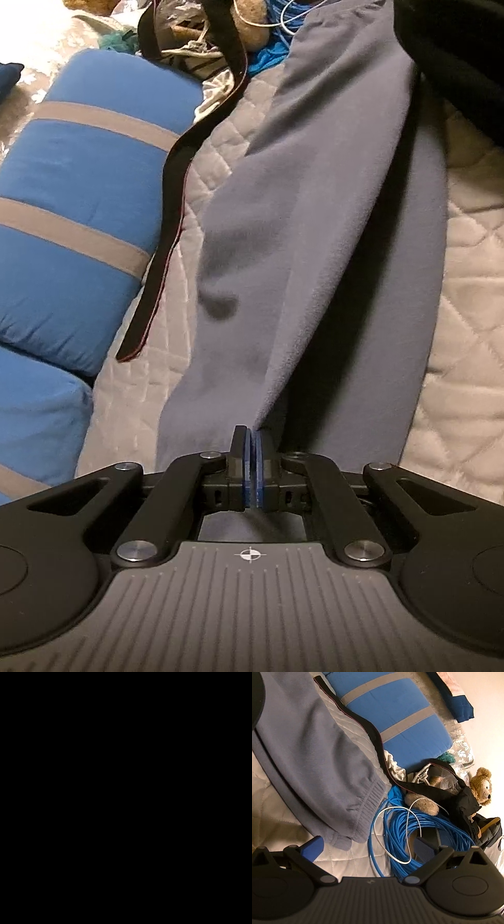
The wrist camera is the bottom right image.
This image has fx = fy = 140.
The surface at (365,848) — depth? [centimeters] Close to 24.0 cm.
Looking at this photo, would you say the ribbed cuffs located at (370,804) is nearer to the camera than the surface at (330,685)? yes
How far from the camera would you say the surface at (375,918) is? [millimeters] I'd estimate 34 mm.
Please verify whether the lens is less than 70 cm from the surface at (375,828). yes
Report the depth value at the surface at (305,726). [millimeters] Roughly 187 mm.
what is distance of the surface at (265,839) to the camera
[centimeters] Roughly 11.4 cm from the viewpoint.
